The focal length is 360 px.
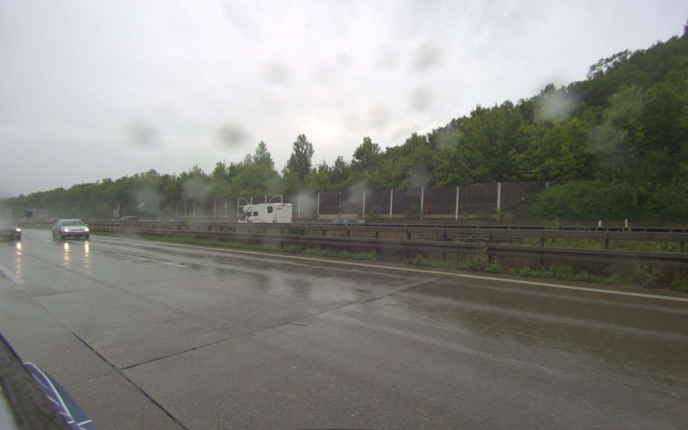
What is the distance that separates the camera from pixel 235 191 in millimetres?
66430

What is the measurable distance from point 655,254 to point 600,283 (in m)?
1.15

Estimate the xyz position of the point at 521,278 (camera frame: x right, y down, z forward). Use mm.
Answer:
(4467, 1547, 8752)

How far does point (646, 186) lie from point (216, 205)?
2425 inches

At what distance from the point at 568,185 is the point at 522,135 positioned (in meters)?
6.44

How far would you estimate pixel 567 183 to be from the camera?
32.0 metres

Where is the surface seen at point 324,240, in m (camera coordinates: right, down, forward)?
(-0.57, 1.03, 13.96)

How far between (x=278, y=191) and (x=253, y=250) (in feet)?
131

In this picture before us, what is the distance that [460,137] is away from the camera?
37894mm

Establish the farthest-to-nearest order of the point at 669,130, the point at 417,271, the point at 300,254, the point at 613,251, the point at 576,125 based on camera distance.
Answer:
the point at 576,125
the point at 669,130
the point at 300,254
the point at 417,271
the point at 613,251

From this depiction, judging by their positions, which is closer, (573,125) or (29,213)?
(573,125)

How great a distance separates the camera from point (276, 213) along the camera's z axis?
3543cm

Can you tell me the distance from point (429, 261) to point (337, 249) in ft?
15.3

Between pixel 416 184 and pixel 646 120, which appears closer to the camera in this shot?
pixel 646 120

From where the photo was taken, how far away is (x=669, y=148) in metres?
28.2

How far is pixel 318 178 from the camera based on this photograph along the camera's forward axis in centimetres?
5528

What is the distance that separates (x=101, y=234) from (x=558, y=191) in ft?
130

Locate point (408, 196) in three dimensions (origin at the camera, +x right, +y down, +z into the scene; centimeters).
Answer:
(783, -192, 4021)

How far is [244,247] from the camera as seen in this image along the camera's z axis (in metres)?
17.2

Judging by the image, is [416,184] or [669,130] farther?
[416,184]

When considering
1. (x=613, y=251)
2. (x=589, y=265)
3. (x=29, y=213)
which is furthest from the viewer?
(x=29, y=213)

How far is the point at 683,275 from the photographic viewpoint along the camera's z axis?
7.27m

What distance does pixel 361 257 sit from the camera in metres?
12.2
